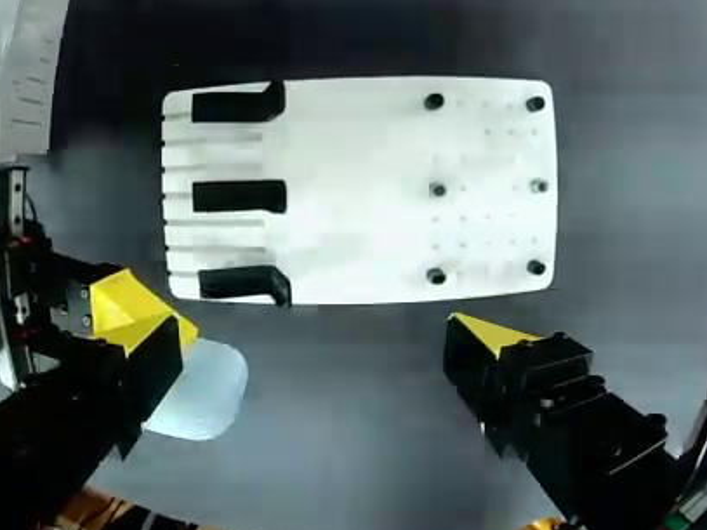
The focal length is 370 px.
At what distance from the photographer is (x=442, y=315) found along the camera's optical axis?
0.897ft

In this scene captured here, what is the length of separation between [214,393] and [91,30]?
32.8 cm

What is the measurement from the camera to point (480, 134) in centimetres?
23.7

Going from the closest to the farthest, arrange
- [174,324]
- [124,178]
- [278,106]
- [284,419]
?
[174,324] < [278,106] < [124,178] < [284,419]

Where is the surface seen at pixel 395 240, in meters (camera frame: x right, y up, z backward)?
(0.029, 0.016, -0.254)

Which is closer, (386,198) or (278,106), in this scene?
(278,106)

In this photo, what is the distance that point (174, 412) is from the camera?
107 mm

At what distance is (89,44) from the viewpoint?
220 mm

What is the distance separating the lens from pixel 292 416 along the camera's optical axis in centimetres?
29.6

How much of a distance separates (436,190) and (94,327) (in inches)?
8.29

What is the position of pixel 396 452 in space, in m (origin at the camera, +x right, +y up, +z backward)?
(0.042, -0.174, -0.306)

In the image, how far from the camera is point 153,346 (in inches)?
3.50

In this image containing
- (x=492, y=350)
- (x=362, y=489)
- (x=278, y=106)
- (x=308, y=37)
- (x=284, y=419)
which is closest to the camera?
(x=492, y=350)

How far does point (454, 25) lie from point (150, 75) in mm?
242

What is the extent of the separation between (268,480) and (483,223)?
0.308m

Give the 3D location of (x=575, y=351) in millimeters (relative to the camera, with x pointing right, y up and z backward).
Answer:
(51, -22, -72)

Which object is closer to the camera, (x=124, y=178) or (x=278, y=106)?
(x=278, y=106)

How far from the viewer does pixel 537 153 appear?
0.240 metres

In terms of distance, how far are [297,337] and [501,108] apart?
227 millimetres

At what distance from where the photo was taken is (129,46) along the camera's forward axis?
0.730 ft

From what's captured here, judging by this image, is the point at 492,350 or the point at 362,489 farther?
the point at 362,489

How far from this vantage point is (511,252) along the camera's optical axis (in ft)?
0.844

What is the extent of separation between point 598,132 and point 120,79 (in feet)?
1.317
